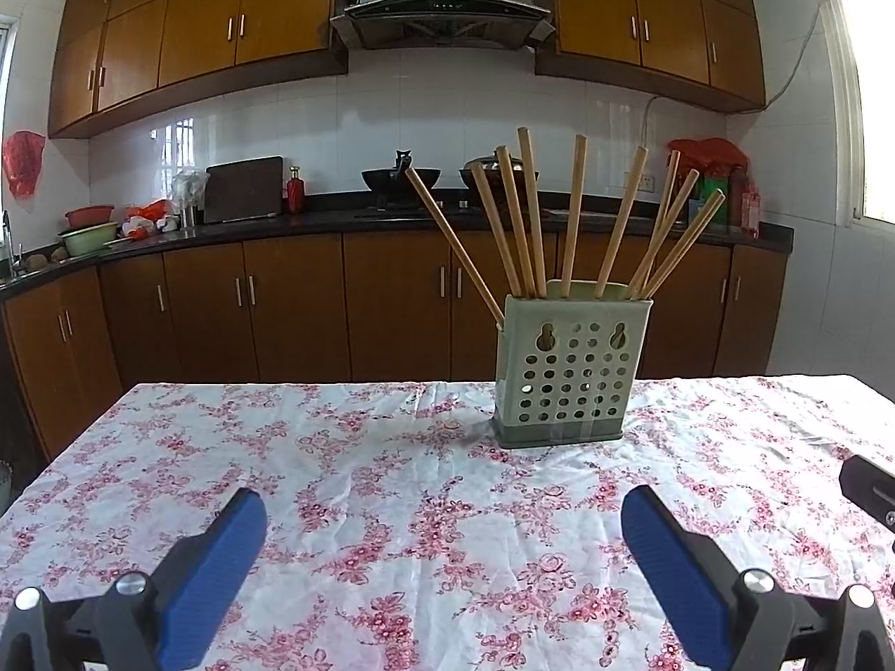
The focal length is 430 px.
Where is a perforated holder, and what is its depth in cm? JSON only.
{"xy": [567, 354], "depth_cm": 35.9}
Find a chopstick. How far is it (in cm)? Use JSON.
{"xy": [512, 280], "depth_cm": 32.1}
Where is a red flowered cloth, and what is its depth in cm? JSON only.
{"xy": [446, 629], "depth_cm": 21.6}
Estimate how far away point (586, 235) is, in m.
1.447
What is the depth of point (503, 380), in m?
0.385
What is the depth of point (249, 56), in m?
1.270
